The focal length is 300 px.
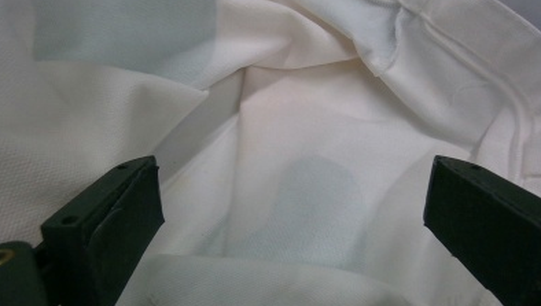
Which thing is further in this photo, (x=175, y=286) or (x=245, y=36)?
(x=245, y=36)

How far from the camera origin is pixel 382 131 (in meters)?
0.195

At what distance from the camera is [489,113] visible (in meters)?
0.178

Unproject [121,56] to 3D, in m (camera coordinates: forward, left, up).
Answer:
(0.144, 0.073, 0.047)

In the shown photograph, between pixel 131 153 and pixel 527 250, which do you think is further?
pixel 131 153

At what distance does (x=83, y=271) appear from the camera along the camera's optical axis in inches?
2.31

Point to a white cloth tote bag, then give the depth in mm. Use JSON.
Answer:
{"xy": [280, 155], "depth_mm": 168}

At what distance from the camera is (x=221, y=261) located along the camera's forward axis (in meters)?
0.121

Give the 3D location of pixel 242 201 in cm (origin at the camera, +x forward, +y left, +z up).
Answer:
(15.1, 1.4, -2.4)

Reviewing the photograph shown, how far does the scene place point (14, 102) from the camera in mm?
90

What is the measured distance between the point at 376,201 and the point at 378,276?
40 millimetres

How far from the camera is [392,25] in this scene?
19.1 centimetres

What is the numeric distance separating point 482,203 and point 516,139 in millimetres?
113

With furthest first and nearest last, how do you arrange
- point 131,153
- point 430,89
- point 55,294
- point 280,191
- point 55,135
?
point 430,89 → point 280,191 → point 131,153 → point 55,135 → point 55,294

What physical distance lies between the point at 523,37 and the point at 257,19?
144 millimetres

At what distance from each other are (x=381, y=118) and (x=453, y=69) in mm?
51

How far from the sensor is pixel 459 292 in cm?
14.7

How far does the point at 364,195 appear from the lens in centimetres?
16.6
